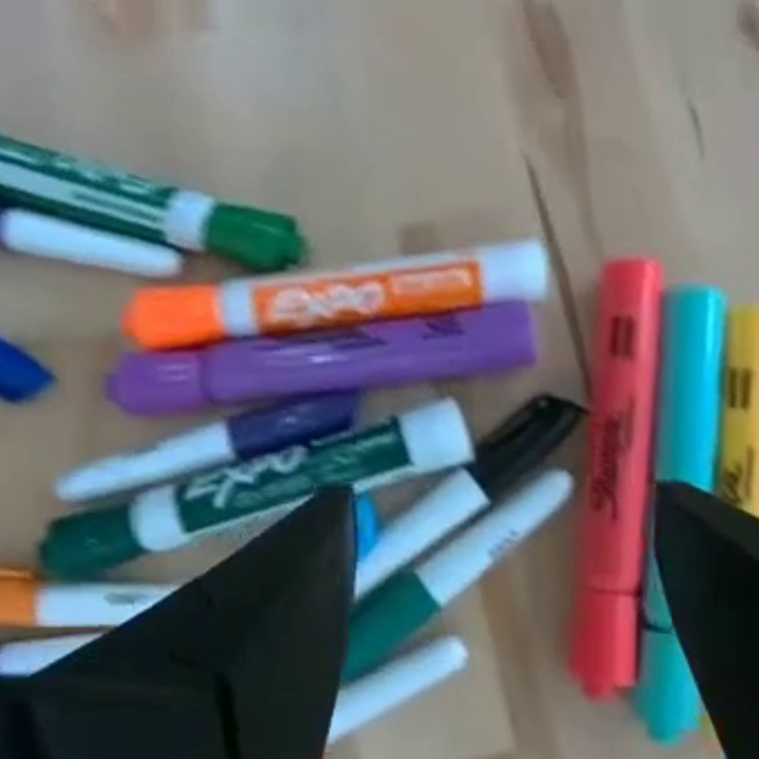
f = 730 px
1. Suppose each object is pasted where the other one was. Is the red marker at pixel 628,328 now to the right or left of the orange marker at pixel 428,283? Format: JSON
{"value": "left"}
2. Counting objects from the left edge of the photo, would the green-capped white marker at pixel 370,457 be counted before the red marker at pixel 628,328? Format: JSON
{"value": "yes"}
